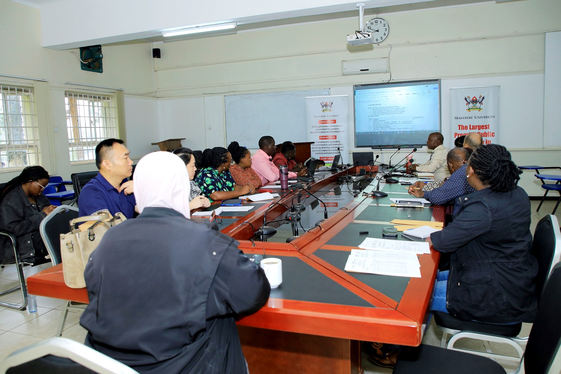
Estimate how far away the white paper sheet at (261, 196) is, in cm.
336.7
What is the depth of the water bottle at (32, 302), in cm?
299.2
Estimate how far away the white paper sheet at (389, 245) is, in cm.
188.0
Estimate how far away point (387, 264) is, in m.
1.636
